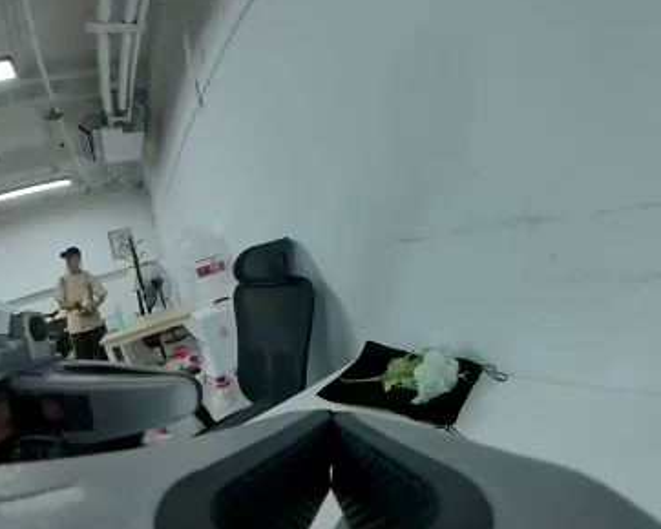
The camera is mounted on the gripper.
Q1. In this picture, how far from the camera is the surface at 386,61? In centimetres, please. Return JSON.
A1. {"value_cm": 56.0}

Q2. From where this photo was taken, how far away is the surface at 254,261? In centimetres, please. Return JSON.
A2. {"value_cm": 111.4}

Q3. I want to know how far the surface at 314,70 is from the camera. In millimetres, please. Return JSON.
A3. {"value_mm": 741}

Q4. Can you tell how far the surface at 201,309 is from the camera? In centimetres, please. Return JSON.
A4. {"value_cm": 161.9}

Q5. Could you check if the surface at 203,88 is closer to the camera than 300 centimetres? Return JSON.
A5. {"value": true}

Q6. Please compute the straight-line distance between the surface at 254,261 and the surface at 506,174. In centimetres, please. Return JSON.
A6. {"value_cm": 93.5}

